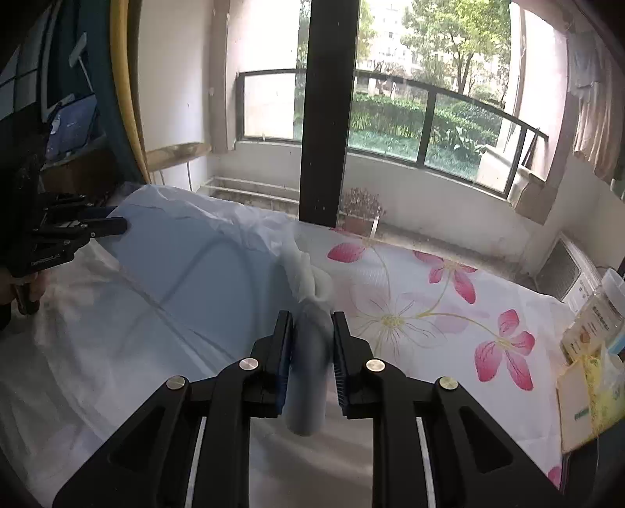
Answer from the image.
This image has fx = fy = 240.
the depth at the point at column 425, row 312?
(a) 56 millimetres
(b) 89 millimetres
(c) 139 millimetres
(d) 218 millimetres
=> d
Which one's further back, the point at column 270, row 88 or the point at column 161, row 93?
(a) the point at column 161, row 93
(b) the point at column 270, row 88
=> b
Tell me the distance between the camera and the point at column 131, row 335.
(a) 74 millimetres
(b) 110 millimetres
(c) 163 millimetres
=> c
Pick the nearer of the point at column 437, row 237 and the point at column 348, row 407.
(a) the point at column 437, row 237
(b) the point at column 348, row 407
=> b
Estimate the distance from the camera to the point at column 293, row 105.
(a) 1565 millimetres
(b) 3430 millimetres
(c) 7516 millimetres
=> a
